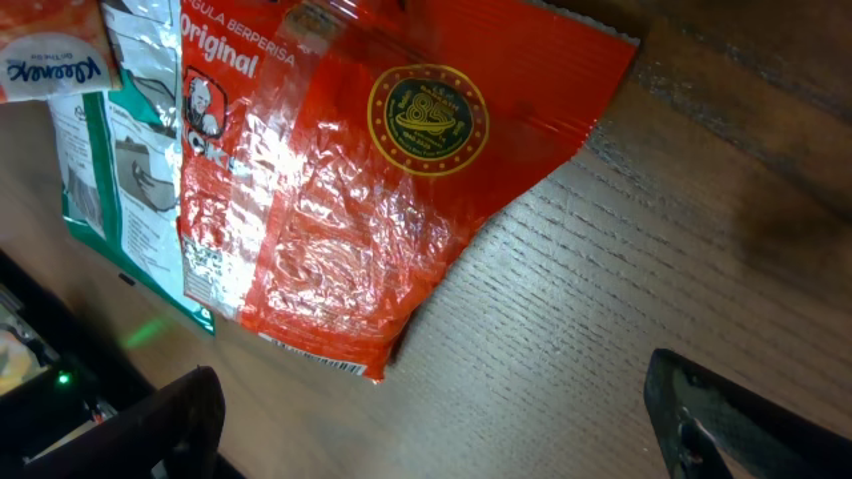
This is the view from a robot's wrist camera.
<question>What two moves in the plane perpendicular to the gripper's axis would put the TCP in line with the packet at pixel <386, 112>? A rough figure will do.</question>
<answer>left by 1 centimetre and up by 6 centimetres</answer>
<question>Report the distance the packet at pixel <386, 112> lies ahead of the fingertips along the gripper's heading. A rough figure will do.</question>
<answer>3 centimetres</answer>
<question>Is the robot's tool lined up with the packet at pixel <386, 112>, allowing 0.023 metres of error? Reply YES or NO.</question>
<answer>NO</answer>
